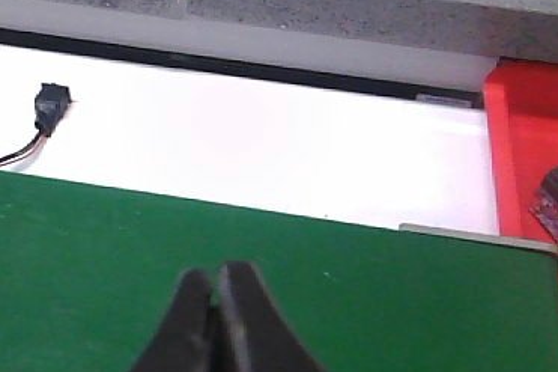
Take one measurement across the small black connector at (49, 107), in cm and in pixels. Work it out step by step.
Real span: about 3.4 cm
Endpoints: (39, 128), (60, 86)
Apparent span = sqrt((60 - 39)^2 + (128 - 86)^2) = 47 px
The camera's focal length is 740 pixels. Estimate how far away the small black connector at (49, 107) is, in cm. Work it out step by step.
Distance = focal length * real span / apparent span = 740 * 3.4 / 47 = 53.5 cm
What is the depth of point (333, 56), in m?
0.532
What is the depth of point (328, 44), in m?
0.523
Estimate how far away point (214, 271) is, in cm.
35.0
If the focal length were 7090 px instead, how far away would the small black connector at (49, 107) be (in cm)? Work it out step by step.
Distance = focal length * real span / apparent span = 7090 * 3.4 / 47 = 512.9 cm
